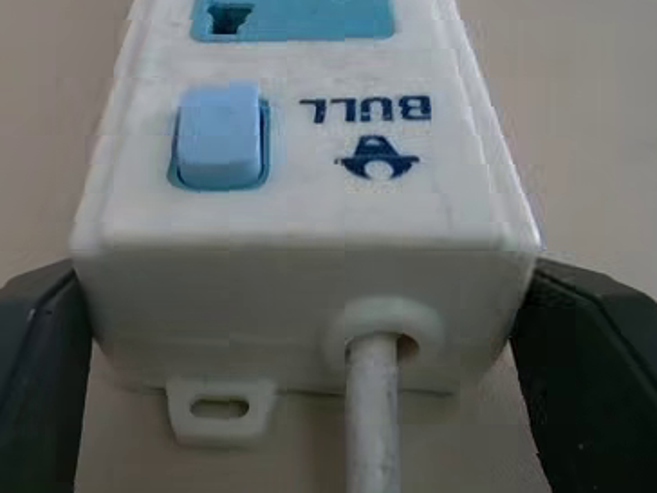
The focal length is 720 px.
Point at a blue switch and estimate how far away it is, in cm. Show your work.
Pixel: (219, 139)
Edges: (175, 137), (266, 137)
Apparent span = 266 - 175 = 91 px
True span ≈ 1.1 cm
Depth = focal length × true span / apparent span = 720 × 1.1 / 91 = 8.7 cm
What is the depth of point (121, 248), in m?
0.084
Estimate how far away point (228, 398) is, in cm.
10.0
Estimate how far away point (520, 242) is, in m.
0.080
